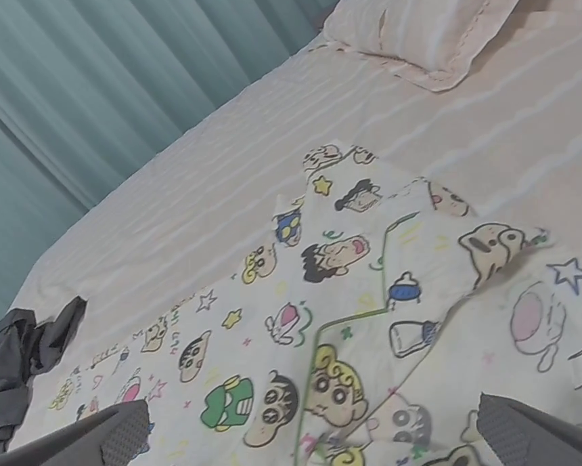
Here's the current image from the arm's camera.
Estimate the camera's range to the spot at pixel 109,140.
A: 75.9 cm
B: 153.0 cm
B
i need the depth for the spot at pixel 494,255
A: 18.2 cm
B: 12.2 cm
A
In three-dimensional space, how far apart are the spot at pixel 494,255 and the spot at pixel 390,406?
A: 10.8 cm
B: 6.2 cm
A
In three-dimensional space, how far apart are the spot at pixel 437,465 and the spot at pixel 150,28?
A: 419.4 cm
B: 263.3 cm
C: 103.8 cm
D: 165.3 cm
D
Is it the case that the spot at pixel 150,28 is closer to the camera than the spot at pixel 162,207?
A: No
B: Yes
A
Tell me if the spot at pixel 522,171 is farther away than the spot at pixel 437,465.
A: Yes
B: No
A
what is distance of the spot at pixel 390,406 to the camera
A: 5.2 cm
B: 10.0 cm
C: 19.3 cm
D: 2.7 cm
C
